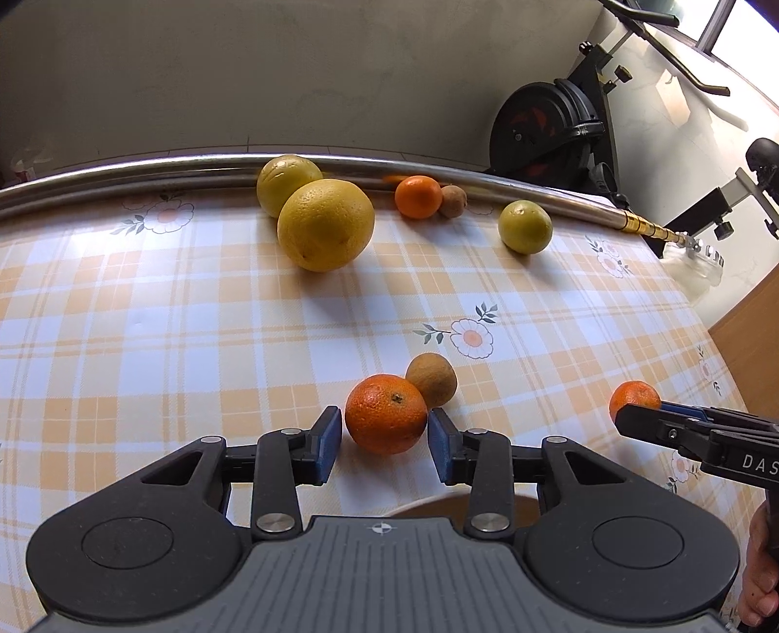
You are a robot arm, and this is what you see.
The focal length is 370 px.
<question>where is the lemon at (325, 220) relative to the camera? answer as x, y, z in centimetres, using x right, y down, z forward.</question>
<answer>(-3.0, -5.8, 18.8)</answer>
